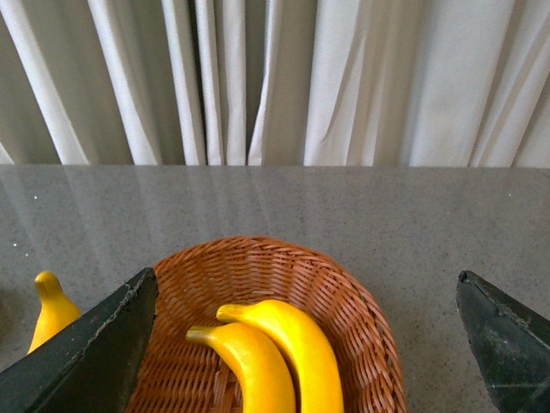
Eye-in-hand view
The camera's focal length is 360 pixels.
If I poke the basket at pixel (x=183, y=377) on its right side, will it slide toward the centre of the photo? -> no
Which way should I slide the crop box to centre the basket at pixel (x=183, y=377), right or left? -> left
